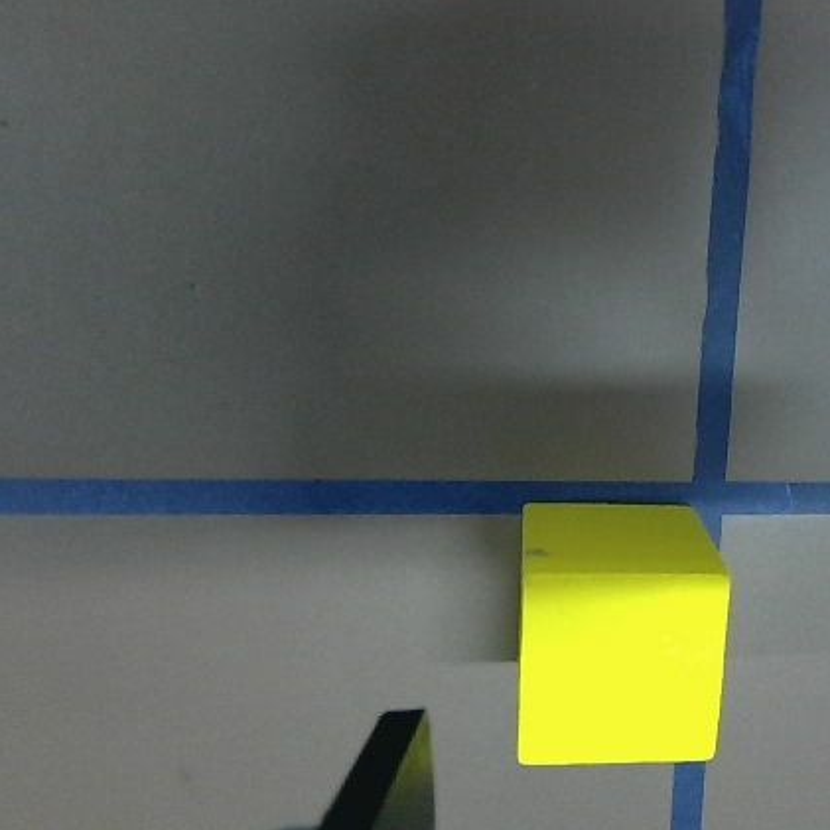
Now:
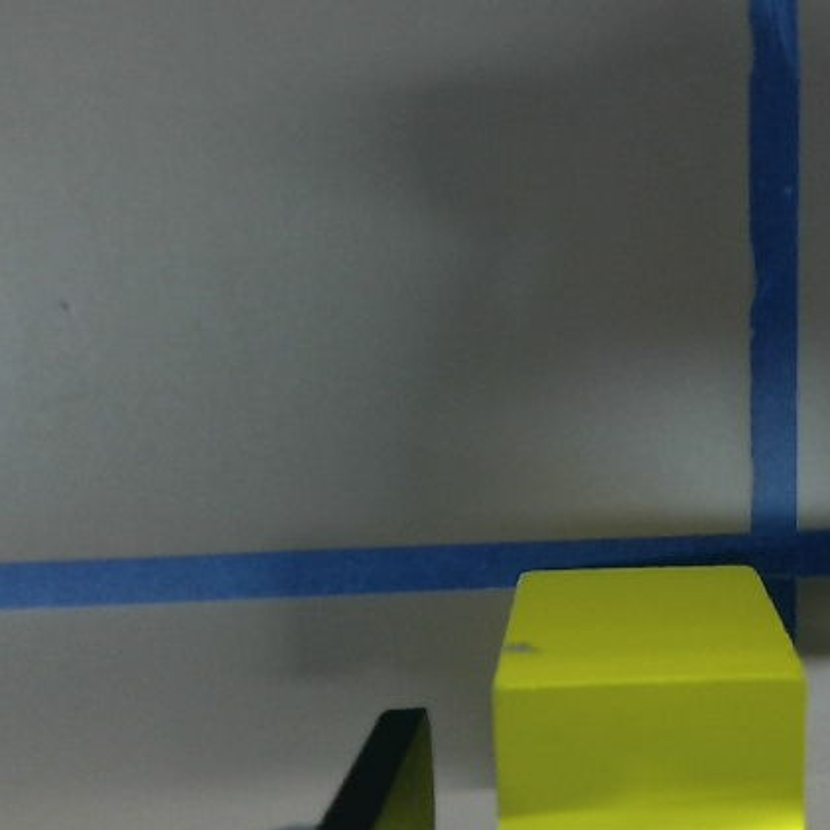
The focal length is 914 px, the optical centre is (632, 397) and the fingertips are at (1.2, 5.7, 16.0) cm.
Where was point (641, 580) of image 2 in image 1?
[614, 511]
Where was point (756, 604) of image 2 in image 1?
[698, 531]
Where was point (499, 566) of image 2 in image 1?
[508, 498]
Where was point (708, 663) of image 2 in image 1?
[669, 568]
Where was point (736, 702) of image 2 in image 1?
[687, 594]
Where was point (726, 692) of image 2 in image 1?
[681, 588]
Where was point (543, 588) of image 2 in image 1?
[543, 514]
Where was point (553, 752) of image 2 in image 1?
[561, 623]
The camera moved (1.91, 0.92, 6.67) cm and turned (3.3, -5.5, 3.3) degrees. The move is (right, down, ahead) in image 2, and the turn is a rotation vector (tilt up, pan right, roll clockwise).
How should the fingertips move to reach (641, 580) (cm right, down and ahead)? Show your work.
Match in image 1: (614, 511)
Lens distortion: small
Without the rotation = (614, 511) rotated by (-3.3, 5.5, -3.3) degrees = (710, 564)
Parallax in x = 710 - 641 = 69 px
Pixels from centre = 710 - 632 = 78 px
Depth = (focal length * move right - pixels from centre * move ahead) / parallax = (914 * 1.91 - 78 * 6.67) / 69 = (1745.74 - 520.26) / 69 = 1225.48 / 69 = 17.8 cm
Right of the camera = (x - centre x) * depth / focal length = (641 - 632) * 17.8 / 914 = 0.2 cm
Down from the camera = (y - centre y) * depth / focal length = (580 - 397) * 17.8 / 914 = 3.6 cm
Offset = (right, down, depth) - fingertips = (0.2, 3.6, 17.8) - (1.2, 5.7, 16.0) = (-1.0, -2.1, 1.8) cm
Would the fingertips close on that exact spot? no
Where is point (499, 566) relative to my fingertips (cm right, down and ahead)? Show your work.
Match in image 1: (508, 498)
Lens distortion: small
Without the rotation = (508, 498) rotated by (-3.3, 5.5, -3.3) degrees = (603, 555)
Parallax in x = 603 - 499 = 104 px
Pixels from centre = 603 - 632 = -29 px
Depth = (focal length * move right - pixels from centre * move ahead) / parallax = (914 * 1.91 - (-29) * 6.67) / 104 = (1745.74 - (-193.43)) / 104 = 1939.17 / 104 = 18.6 cm
Right of the camera = (x - centre x) * depth / focal length = (499 - 632) * 18.6 / 914 = -2.7 cm
Down from the camera = (y - centre y) * depth / focal length = (566 - 397) * 18.6 / 914 = 3.4 cm
Offset = (right, down, depth) - fingertips = (-2.7, 3.4, 18.6) - (1.2, 5.7, 16.0) = (-3.9, -2.3, 2.6) cm
Would the fingertips close on that exact spot? no
